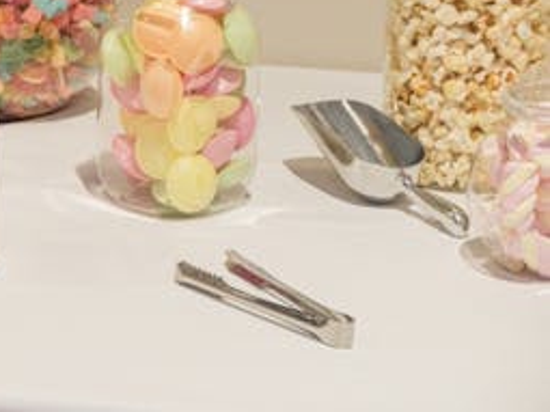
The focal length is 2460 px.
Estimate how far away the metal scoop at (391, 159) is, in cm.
173.0
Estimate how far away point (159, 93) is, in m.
1.661
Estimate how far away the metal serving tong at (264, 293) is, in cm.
154.7
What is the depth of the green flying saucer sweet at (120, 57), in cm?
170.3
